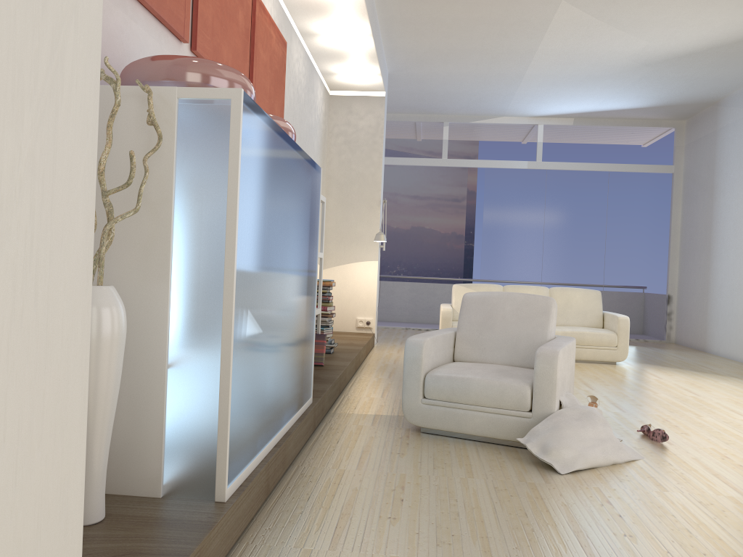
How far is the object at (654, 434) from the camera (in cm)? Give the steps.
Edge pixels: (640, 428), (668, 439)
Physical span ≈ 18.8 cm
Span in pixels = √((668 − 640)² + (439 − 428)²) = 30 px
Focal length ≈ 640 px
Distance = focal length × physical span / span in pixels = 640 × 18.8 / 30 = 401.1 cm
